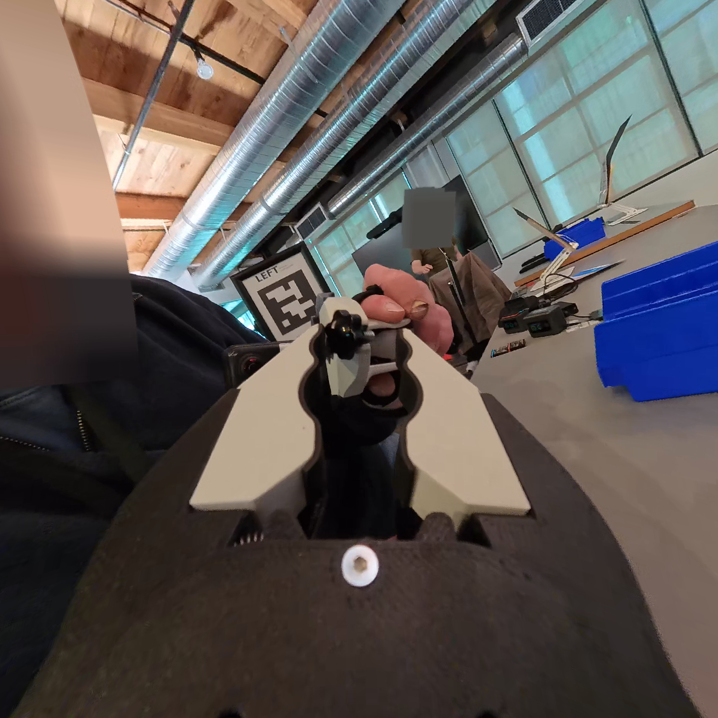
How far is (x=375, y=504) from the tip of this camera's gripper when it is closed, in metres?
0.306

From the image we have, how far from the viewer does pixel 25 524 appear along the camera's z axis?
177 mm

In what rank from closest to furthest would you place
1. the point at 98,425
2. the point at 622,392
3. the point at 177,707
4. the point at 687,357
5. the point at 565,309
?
the point at 177,707 < the point at 98,425 < the point at 687,357 < the point at 622,392 < the point at 565,309

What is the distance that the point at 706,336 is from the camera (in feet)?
0.899

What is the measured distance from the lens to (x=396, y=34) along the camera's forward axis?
102.32 inches

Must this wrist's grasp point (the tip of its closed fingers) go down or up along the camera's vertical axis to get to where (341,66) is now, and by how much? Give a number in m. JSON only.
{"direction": "up", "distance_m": 2.353}

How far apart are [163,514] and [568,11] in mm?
4974

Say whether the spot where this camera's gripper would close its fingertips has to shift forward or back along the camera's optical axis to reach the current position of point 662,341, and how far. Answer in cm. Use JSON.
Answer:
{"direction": "forward", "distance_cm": 14.0}

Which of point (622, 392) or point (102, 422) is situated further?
point (622, 392)

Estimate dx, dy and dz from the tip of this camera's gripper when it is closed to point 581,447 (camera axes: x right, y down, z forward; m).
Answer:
(0.232, 0.107, 0.162)

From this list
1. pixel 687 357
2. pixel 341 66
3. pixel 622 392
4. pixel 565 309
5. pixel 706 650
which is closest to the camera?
pixel 706 650

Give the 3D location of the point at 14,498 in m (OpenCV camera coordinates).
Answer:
(-0.209, 0.084, 0.182)

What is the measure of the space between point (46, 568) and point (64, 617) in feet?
0.096

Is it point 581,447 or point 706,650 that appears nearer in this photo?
point 706,650

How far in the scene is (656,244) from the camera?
1.022 metres

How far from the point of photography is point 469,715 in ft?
0.120

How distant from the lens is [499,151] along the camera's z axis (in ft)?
14.105

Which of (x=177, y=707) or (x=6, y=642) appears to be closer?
(x=177, y=707)

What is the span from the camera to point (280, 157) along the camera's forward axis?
3937 millimetres

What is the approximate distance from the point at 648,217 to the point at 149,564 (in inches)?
85.28

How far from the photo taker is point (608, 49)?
138.11 inches

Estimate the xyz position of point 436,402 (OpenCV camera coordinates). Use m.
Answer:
(0.023, 0.013, 0.089)

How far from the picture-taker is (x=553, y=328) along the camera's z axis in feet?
2.282

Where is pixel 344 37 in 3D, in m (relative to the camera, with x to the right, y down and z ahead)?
(-0.110, -2.384, 2.234)

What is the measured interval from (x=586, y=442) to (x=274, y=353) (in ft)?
1.085

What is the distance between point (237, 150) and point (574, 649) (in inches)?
146.95

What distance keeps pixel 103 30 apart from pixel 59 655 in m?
3.457
